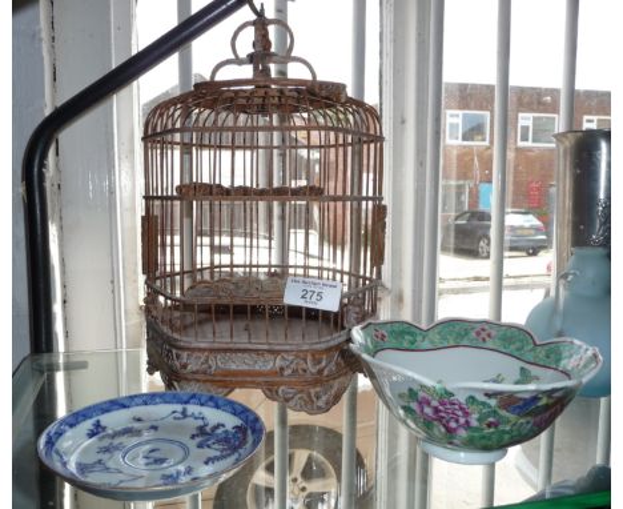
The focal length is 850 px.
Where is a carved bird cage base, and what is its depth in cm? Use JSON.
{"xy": [256, 369], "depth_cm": 80.2}
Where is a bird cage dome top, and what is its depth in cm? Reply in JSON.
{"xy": [264, 93], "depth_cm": 84.3}
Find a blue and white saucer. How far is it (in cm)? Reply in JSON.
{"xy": [152, 445], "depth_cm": 69.9}
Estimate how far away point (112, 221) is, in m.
1.038
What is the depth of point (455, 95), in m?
1.142
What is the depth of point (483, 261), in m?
1.179
